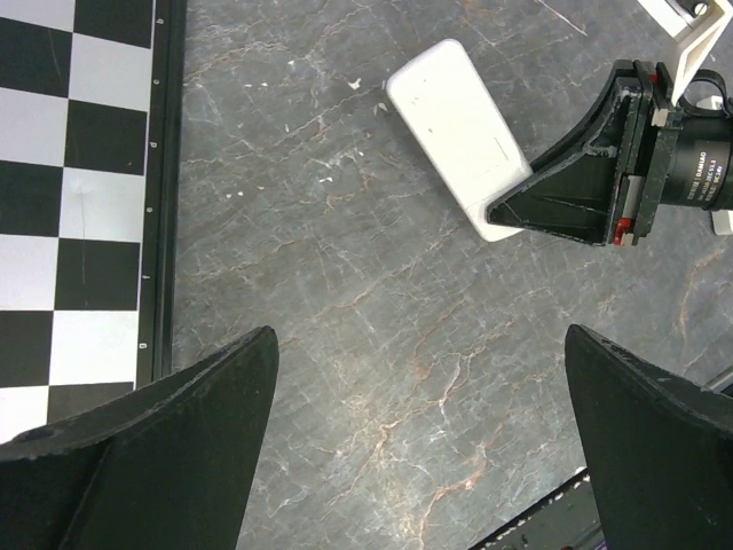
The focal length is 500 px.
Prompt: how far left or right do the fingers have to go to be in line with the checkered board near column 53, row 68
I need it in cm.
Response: 18 left

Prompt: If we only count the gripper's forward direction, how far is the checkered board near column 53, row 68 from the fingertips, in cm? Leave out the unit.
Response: 16

